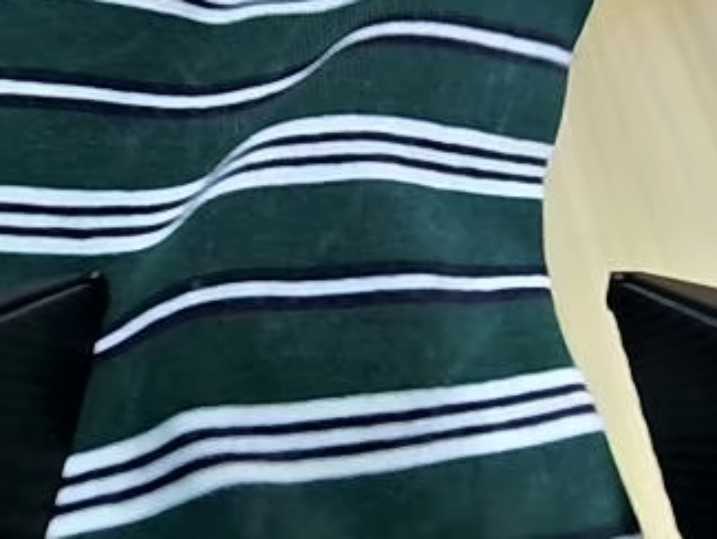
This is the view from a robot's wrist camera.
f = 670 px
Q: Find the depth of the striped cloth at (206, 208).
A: Roughly 125 mm from the viewpoint.
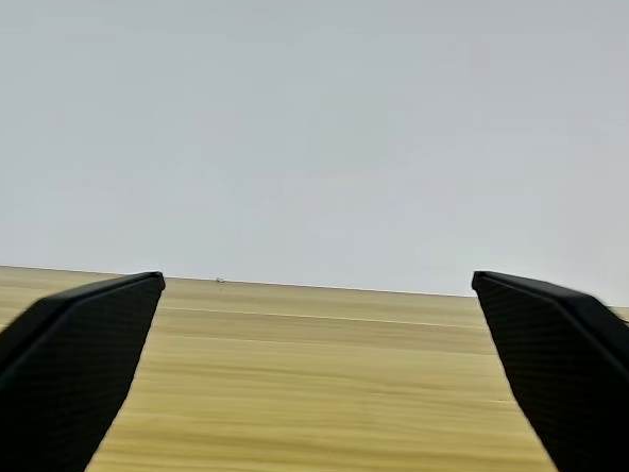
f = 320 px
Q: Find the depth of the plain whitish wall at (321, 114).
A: Roughly 609 mm from the viewpoint.
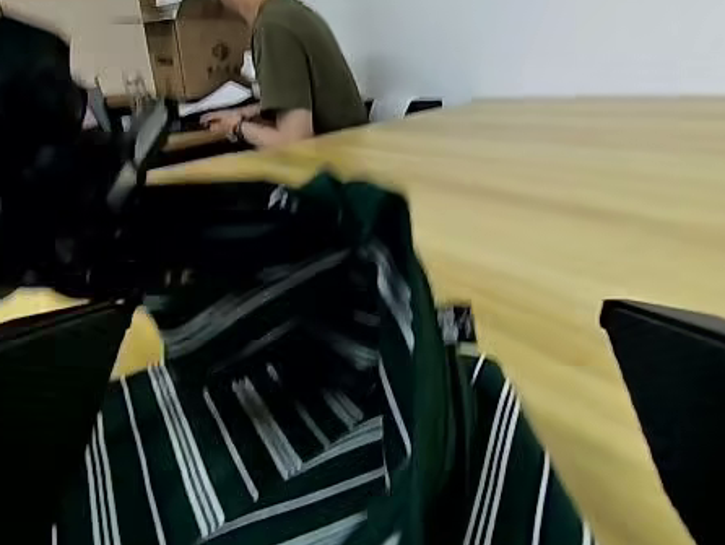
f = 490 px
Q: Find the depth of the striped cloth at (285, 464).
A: Roughly 208 mm from the viewpoint.
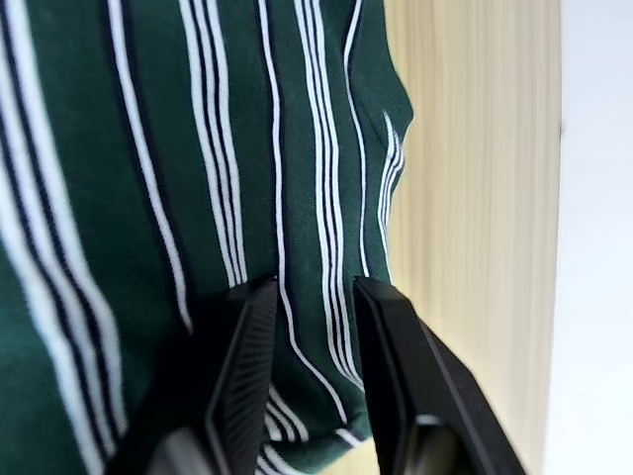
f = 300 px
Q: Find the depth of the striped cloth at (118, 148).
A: Roughly 65 mm from the viewpoint.
